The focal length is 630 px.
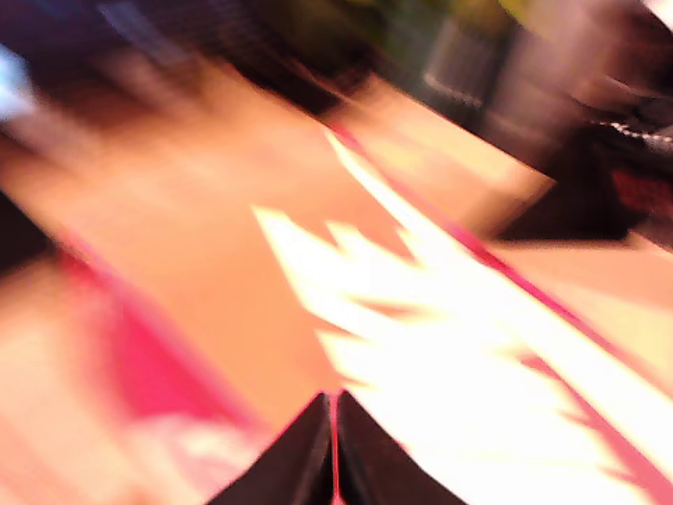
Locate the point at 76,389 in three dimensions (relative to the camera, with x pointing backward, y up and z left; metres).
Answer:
(-0.379, -0.084, 0.158)

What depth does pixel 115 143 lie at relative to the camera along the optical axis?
0.55 m

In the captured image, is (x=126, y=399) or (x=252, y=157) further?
(x=252, y=157)

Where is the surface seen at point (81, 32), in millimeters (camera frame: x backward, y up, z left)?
(-373, 129, 149)

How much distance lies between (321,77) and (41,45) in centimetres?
35.4

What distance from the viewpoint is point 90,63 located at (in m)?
0.39

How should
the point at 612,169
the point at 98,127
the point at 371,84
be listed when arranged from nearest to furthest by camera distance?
the point at 612,169, the point at 98,127, the point at 371,84

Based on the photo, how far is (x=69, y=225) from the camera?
1.539ft

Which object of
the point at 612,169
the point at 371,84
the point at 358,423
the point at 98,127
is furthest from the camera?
the point at 371,84

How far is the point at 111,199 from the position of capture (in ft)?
1.65

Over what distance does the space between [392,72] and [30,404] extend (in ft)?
1.73

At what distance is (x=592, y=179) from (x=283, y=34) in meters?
0.37

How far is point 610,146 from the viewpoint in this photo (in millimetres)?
356

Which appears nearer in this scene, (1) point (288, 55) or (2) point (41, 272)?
(2) point (41, 272)

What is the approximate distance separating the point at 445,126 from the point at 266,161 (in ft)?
0.82

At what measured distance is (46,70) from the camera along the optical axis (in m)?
0.37

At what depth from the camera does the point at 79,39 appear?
0.38m

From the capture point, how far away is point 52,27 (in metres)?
0.36

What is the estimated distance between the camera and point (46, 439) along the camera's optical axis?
1.160ft

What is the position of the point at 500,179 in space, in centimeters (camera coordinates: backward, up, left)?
(-69.7, 7.9, -17.7)

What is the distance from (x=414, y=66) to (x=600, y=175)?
0.41 m

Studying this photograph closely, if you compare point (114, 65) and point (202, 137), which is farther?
point (202, 137)

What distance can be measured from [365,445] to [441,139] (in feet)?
2.13
